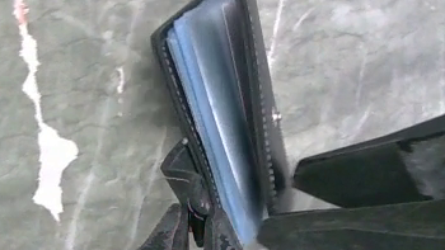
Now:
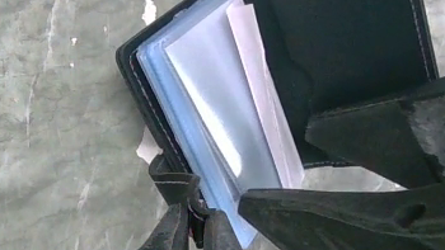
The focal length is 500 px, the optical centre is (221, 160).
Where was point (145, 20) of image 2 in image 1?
[24, 57]
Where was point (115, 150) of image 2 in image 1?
[7, 201]
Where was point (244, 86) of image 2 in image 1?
moved
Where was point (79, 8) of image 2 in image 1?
out of view
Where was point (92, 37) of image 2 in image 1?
out of view
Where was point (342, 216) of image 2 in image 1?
moved
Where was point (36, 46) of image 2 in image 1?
out of view
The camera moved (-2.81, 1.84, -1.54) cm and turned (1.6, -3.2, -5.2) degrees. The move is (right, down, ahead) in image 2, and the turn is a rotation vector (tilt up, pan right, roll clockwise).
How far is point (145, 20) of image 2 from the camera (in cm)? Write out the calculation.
Same point in image 1: (24, 57)
Lens distortion: small
With the camera's turn undone = (24, 57) rotated by (-1.6, 3.2, 5.2) degrees = (66, 58)
Shift in x = 66 − 145 = -79 px
Pixels from centre = 66 − 221 = -155 px
Depth = (focal length × move right − pixels from centre × move ahead) ÷ shift = (500 × (-2.81) − (-155) × (-1.54)) ÷ (-79) = (-1405 − 238.7) ÷ (-79) = -1643.7 ÷ (-79) = 20.8 cm
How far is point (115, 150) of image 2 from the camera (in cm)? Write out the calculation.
Same point in image 1: (7, 201)
Lens distortion: small
With the camera's turn undone = (7, 201) rotated by (-1.6, 3.2, 5.2) degrees = (35, 196)
Shift in x = 35 − 115 = -80 px
Pixels from centre = 35 − 221 = -186 px
Depth = (focal length × move right − pixels from centre × move ahead) ÷ shift = (500 × (-2.81) − (-186) × (-1.54)) ÷ (-80) = (-1405 − 286.44) ÷ (-80) = -1691.44 ÷ (-80) = 21.1 cm
